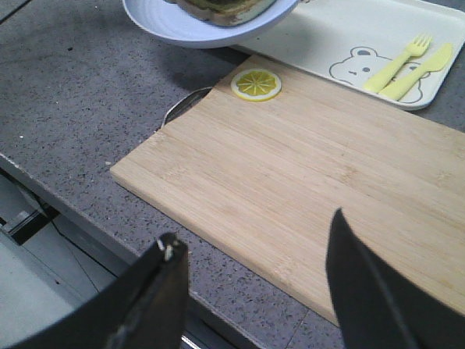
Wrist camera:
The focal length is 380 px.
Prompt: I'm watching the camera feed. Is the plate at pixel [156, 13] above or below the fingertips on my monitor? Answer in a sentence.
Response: The plate at pixel [156, 13] appears above the fingertips in the picture.

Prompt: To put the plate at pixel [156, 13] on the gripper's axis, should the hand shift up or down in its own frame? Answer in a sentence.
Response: In the gripper's frame, the vertical direction toward the plate at pixel [156, 13] is up.

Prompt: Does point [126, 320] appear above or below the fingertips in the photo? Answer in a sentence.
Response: Point [126, 320] appears below the fingertips in the photo.

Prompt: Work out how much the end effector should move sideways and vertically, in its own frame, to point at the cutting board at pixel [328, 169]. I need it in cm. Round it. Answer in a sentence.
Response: The sideways and vertical offset from the gripper's axis to the cutting board at pixel [328, 169] is 7 centimetres to the right and 7 centimetres down.

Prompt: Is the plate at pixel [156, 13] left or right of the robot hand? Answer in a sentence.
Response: To reach the plate at pixel [156, 13], the hand has to go left.

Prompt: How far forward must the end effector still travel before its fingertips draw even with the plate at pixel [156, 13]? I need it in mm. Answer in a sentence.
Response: The remaining forward travel before the fingers are even with the plate at pixel [156, 13] is 395 millimetres.

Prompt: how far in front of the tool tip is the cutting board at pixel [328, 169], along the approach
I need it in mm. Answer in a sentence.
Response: Along the tool axis, the cutting board at pixel [328, 169] sits beyond the tool tip by 231 millimetres.

